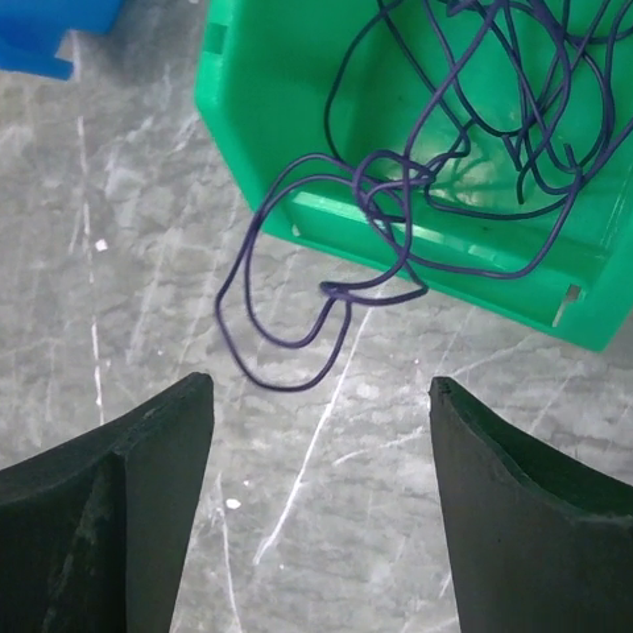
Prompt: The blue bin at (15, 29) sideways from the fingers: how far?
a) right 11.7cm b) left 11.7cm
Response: b

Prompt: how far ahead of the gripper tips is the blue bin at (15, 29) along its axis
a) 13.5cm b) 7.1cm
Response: a

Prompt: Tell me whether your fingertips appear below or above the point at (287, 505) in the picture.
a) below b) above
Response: b

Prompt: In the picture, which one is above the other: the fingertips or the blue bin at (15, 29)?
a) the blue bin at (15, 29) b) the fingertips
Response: a

